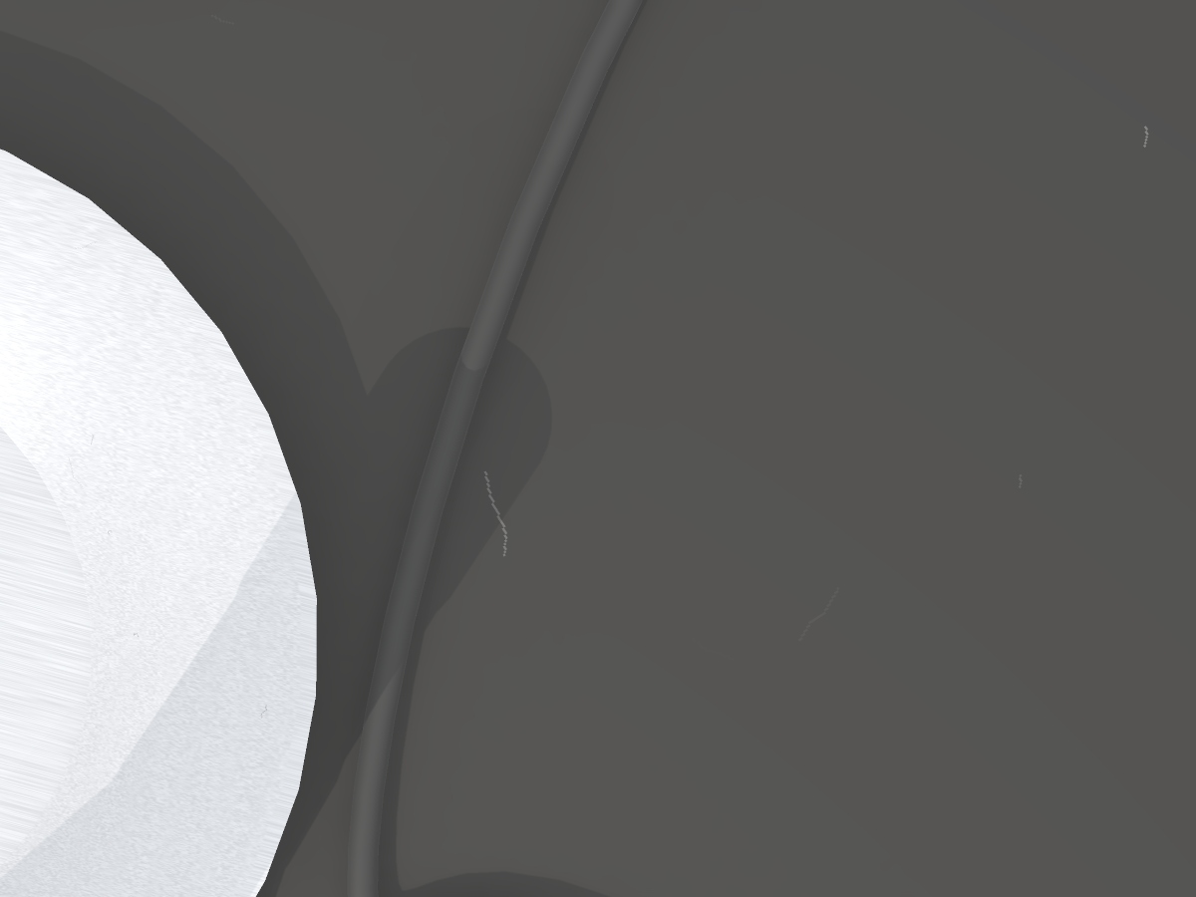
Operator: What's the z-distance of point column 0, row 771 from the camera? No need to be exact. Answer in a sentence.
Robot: From the viewpoint of this photo, point column 0, row 771 is 32 in away.
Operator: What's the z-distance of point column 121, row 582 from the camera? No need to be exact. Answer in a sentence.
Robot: From the viewpoint of this photo, point column 121, row 582 is 32 in away.
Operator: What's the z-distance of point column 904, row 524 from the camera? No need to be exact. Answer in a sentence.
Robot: From the viewpoint of this photo, point column 904, row 524 is 32 in away.
